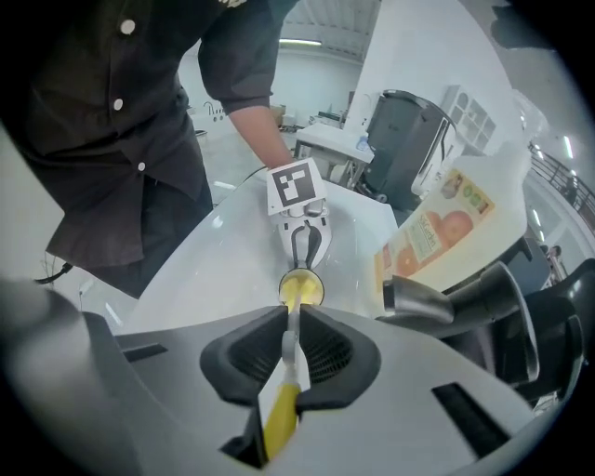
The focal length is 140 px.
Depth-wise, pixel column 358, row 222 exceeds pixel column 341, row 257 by 47 millimetres.
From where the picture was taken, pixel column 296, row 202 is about 205 millimetres away.
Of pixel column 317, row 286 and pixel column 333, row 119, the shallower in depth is pixel column 317, row 286.
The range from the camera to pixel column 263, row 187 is 380 millimetres.
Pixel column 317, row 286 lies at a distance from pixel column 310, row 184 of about 168 millimetres.
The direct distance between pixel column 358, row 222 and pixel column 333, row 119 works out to 2365 millimetres.
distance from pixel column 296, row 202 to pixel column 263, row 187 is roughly 217 millimetres
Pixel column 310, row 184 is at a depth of 195 millimetres.
